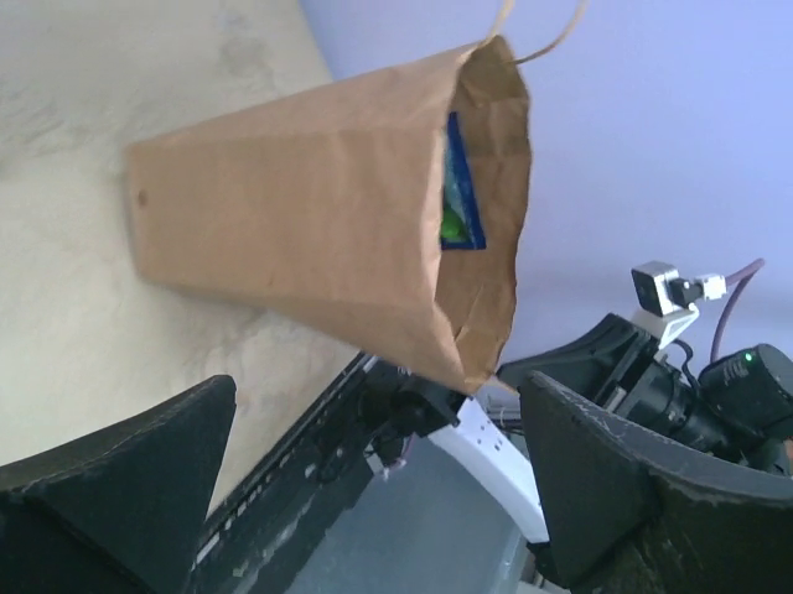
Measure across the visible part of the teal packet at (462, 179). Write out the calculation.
Real size ≈ 11.3 cm
Endpoints: (462, 139), (462, 249)
Size in pixels = 249 - 139 = 110 px
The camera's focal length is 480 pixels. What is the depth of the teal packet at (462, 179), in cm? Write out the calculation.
Distance from the camera = focal length × real size / size in pixels = 480 × 11.3 / 110 = 49.3 cm
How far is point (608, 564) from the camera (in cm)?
8.7
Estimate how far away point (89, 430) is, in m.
0.40
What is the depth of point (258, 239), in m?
0.35
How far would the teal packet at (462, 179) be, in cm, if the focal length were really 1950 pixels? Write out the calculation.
Distance from the camera = focal length × real size / size in pixels = 1950 × 11.3 / 110 = 200.3 cm
